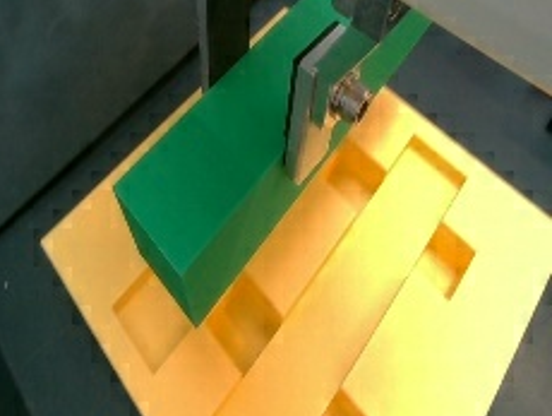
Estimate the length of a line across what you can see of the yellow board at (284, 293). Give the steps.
Actual span ≈ 26.8 cm
Edges: (70, 293), (541, 293)
Span in pixels = 541 − 70 = 471 px
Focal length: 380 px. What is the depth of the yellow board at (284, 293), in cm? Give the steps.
Distance = focal length × actual span / span in pixels = 380 × 26.8 / 471 = 21.6 cm
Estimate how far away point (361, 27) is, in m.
0.103
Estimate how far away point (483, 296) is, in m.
0.210
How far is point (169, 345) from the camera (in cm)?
21.4
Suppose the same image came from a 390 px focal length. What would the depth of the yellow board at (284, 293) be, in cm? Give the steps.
Distance = focal length × actual span / span in pixels = 390 × 26.8 / 471 = 22.2 cm
